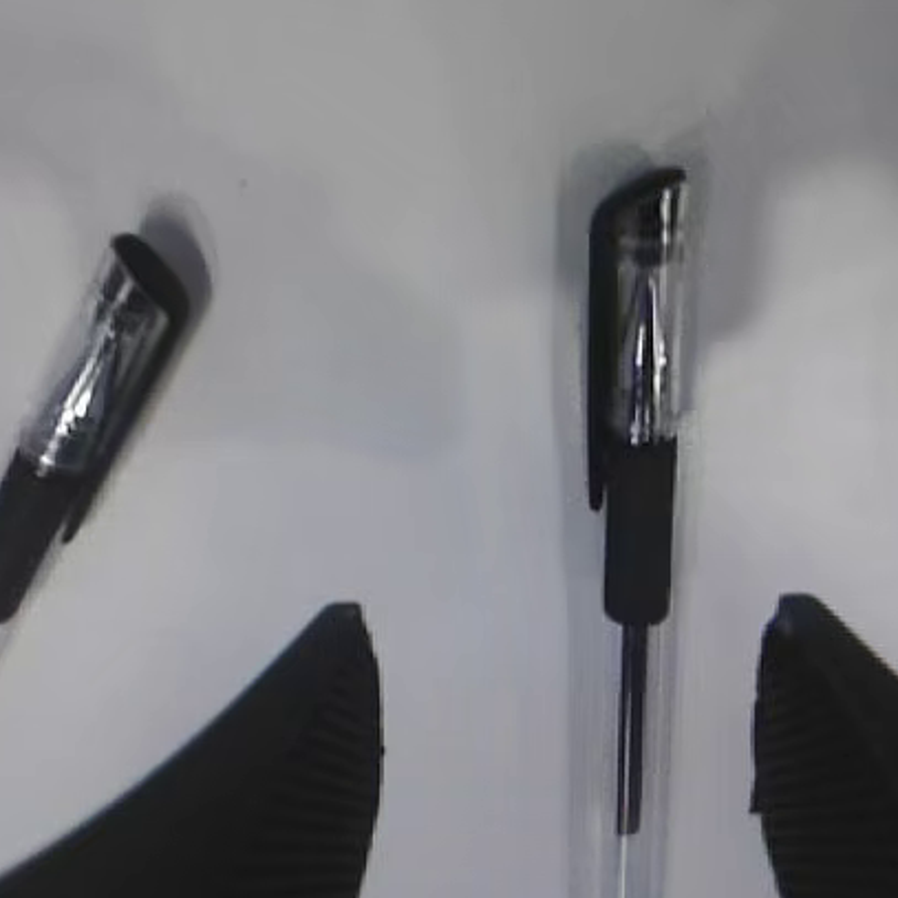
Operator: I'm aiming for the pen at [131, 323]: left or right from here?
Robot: Confirmed: left.
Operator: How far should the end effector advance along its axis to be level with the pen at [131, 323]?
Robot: Approximately 46 millimeters.
